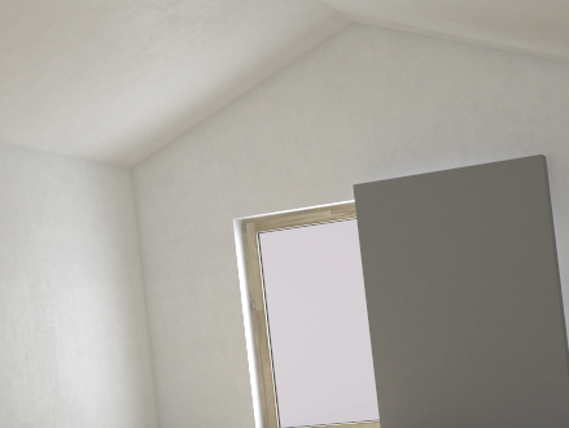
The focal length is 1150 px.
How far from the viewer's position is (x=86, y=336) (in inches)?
385

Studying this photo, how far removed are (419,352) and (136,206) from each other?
10.3 ft

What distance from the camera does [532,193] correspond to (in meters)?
9.18

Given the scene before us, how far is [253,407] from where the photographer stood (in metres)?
10.3

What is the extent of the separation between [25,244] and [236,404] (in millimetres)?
2497

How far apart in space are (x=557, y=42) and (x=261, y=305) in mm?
3652

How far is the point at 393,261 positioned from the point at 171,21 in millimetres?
2688

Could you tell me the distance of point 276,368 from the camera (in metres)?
10.5

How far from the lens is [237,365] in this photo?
10.4m

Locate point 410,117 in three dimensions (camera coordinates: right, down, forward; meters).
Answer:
(1.08, -0.82, 9.94)

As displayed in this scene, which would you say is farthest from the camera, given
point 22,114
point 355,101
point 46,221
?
point 355,101

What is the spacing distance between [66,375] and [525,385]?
3.74 m

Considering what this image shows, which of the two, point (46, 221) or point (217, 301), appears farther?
point (217, 301)

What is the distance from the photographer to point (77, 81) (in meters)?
8.74

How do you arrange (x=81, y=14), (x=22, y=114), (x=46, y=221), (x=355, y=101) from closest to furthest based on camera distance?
(x=81, y=14), (x=22, y=114), (x=46, y=221), (x=355, y=101)

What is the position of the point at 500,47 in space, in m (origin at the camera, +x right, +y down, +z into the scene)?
(1.78, -1.36, 9.53)

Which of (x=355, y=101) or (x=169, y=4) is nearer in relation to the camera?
(x=169, y=4)

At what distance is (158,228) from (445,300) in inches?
115

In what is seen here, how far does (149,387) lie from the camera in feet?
34.9

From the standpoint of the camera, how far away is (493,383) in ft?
30.2

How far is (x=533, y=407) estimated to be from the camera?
9.06 meters

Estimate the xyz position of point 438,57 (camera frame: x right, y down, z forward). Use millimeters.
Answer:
(1314, -1318, 9873)
